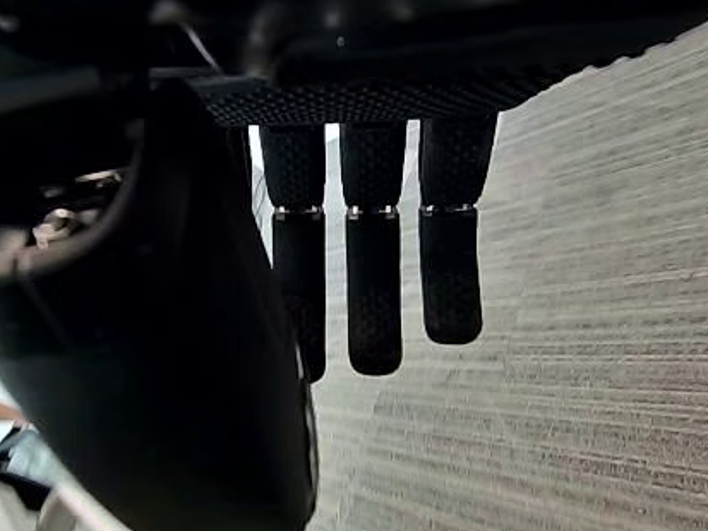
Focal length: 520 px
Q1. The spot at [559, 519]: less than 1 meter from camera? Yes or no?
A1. Yes

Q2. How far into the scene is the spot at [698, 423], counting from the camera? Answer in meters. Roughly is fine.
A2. 0.59 meters

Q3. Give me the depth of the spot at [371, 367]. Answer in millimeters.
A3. 166 millimeters

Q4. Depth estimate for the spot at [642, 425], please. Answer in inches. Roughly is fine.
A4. 25 inches

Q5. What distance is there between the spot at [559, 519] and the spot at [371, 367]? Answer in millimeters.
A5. 590 millimeters

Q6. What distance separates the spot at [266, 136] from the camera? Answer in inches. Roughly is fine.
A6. 5 inches

